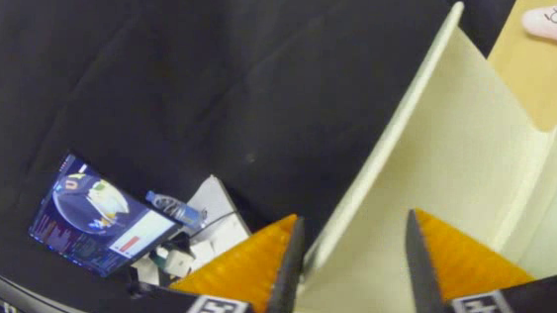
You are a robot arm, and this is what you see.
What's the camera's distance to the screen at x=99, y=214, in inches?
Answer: 28.1 inches
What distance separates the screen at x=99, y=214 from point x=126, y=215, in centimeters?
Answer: 7.9 centimeters
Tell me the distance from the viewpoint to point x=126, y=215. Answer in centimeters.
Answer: 72.8 centimeters
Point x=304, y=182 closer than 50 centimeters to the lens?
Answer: no
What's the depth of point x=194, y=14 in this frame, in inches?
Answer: 27.0 inches
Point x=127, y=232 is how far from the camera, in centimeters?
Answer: 76.2 centimeters
